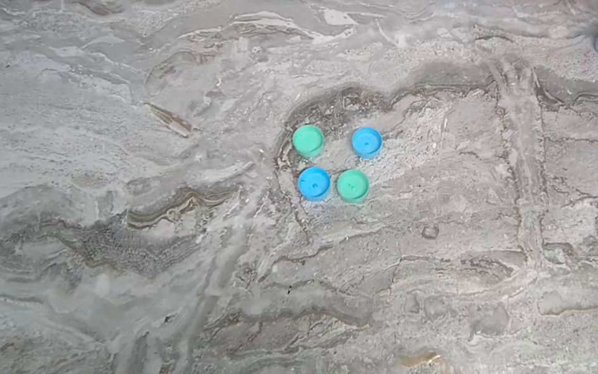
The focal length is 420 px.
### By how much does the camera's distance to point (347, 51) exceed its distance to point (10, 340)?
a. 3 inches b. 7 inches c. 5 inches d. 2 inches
a

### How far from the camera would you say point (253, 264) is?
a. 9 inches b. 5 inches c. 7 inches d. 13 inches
d

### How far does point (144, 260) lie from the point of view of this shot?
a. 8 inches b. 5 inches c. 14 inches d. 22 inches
c

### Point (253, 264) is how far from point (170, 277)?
2 inches

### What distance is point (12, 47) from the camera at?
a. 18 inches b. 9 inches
a

